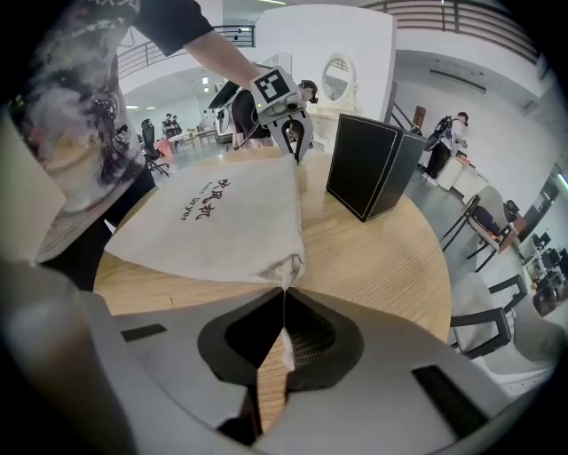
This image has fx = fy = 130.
What distance separates the bag located at <223, 213> from the spot located at <285, 347>? Roughly is fine. Spell it out. One hundred sixty-eight millimetres
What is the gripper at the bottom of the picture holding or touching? The corner of a whitish cloth bag
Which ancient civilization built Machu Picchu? Machu Picchu was built by the Inca in the 15th century.
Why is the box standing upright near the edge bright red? The box isn't red; it's black with light stitching-like lines along its edges.
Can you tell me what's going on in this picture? Two grippers, one of them on a person's outstretched arm, are at a pale cloth pouch with printed lettering on a round wooden table beside a black box, in a bright room with chairs and other people in the background.
Need depth of the bag located at <223, 213> from the camera. Roughly is fine. Spell it out. One hundred seventy-one millimetres
Quick one: the spot at pixel <274, 121> nearer the lens than the spot located at <285, 347>? Reply YES or NO. NO
